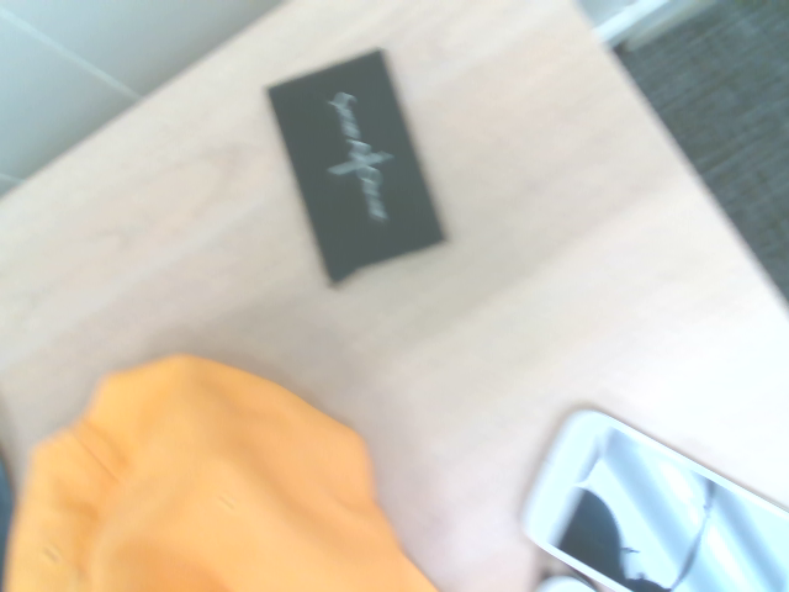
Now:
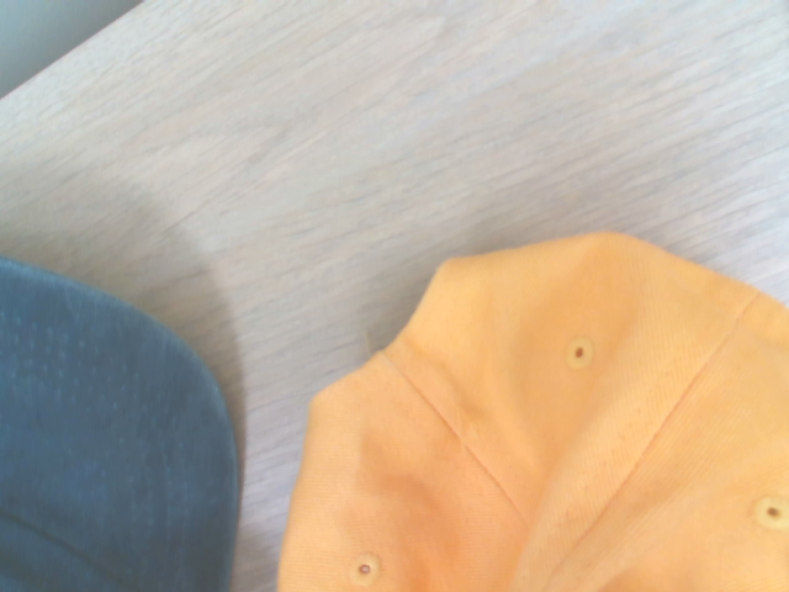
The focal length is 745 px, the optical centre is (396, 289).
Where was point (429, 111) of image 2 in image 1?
[117, 287]
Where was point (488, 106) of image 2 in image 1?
[149, 283]
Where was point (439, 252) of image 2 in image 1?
[126, 367]
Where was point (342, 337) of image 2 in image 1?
[71, 421]
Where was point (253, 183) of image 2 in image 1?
[20, 331]
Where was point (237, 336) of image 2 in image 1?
[11, 423]
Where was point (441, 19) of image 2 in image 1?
[122, 237]
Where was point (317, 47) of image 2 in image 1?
[55, 254]
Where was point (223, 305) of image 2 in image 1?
[3, 404]
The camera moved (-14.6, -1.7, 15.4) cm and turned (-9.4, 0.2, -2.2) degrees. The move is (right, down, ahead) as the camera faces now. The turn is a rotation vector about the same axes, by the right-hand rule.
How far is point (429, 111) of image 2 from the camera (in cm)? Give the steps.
Match in image 1: (117, 287)
Lens distortion: small
Without the rotation = (117, 287) rotated by (9.4, -0.2, 2.2) degrees = (112, 153)
Shift in x = 112 - 429 = -317 px
Pixels from centre = 112 - 396 = -284 px
Depth = (focal length * move right - pixels from centre * move ahead) / shift = (745 * (-14.6) - (-284) * 15.4) / (-317) = (-10877 - (-4373.6)) / (-317) = -6503.4 / (-317) = 20.5 cm
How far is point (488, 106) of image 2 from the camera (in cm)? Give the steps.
Match in image 1: (149, 283)
Lens distortion: small
Without the rotation = (149, 283) rotated by (9.4, -0.2, 2.2) degrees = (145, 150)
Shift in x = 145 - 488 = -343 px
Pixels from centre = 145 - 396 = -251 px
Depth = (focal length * move right - pixels from centre * move ahead) / shift = (745 * (-14.6) - (-251) * 15.4) / (-343) = (-10877 - (-3865.4)) / (-343) = -7011.6 / (-343) = 20.4 cm
